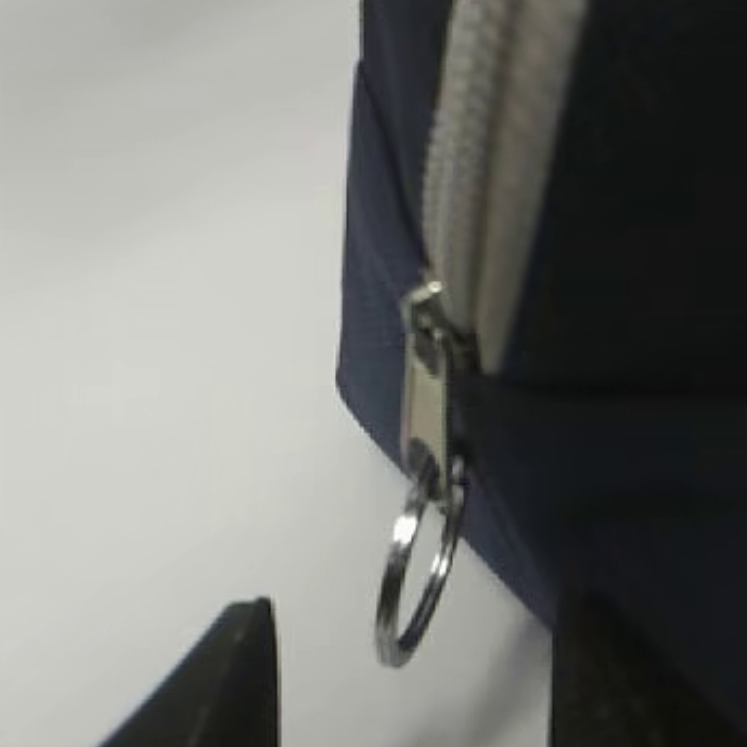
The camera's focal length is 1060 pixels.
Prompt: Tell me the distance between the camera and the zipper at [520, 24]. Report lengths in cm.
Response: 7.4 cm

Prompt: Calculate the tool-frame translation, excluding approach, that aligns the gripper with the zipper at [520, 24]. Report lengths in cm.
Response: 0.7 cm right, then 6.9 cm up

